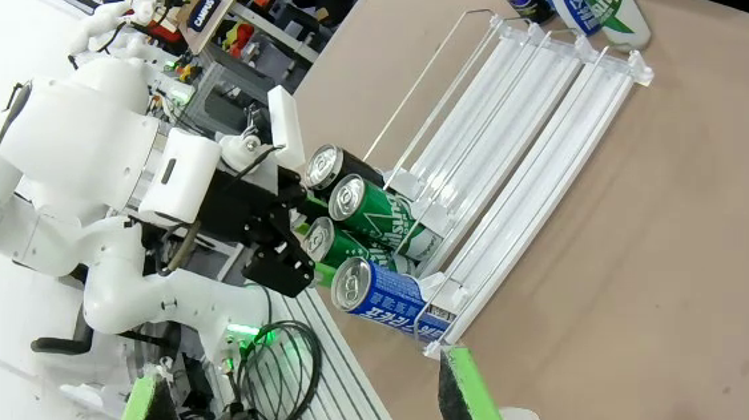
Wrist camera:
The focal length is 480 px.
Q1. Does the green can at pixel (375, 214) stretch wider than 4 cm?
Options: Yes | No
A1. Yes

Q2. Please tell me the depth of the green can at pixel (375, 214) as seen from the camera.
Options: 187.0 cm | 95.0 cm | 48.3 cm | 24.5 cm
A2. 48.3 cm

